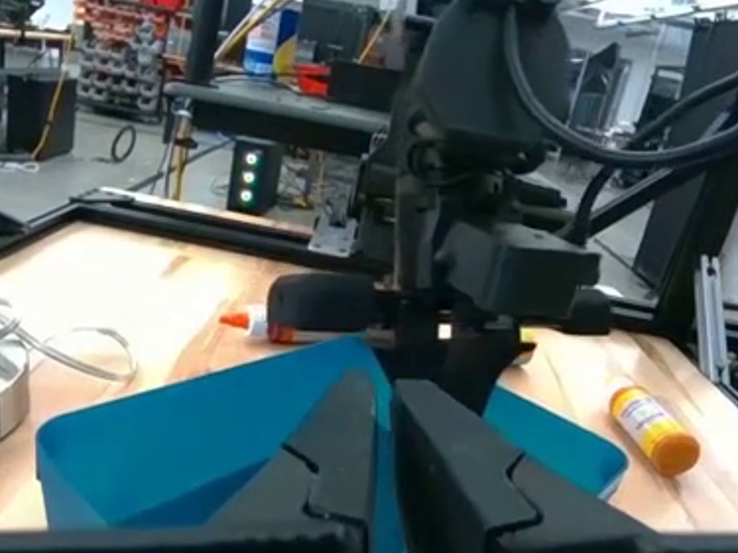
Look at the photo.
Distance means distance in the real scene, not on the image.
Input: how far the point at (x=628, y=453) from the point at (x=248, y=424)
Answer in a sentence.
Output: Going straight from the point at (x=628, y=453) to the point at (x=248, y=424) covers 14 inches.
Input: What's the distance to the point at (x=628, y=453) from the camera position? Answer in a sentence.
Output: The z-distance from the camera to the point at (x=628, y=453) is 22 inches.
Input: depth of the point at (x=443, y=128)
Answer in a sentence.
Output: Relative to the camera, the point at (x=443, y=128) sits at a depth of 11 inches.
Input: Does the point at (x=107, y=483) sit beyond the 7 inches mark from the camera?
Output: yes
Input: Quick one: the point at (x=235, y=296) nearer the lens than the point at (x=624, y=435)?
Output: no
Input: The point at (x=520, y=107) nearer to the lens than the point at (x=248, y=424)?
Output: yes
